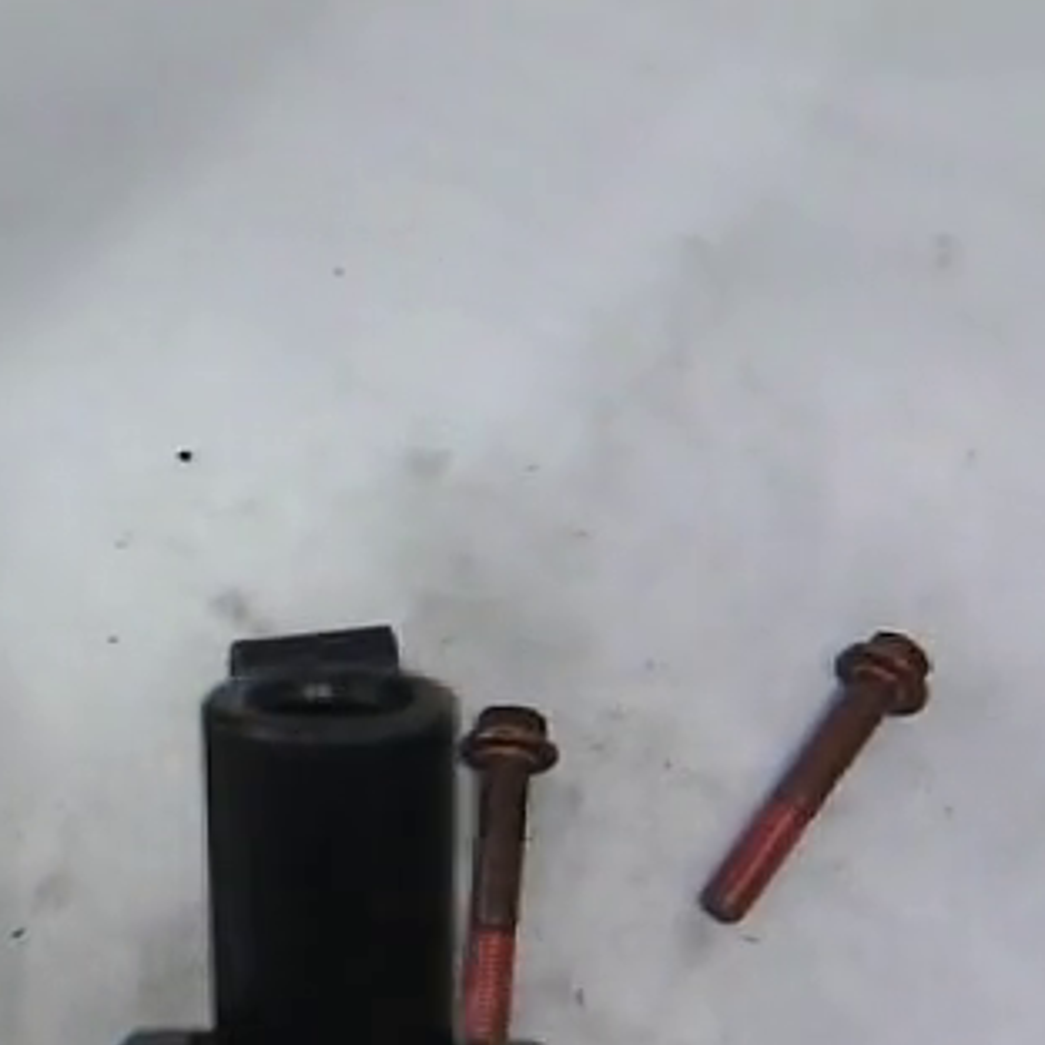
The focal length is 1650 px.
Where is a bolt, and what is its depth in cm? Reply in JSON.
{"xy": [879, 668], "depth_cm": 34.0}
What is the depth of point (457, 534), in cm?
35.7
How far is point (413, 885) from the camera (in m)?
0.11
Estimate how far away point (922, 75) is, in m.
0.43
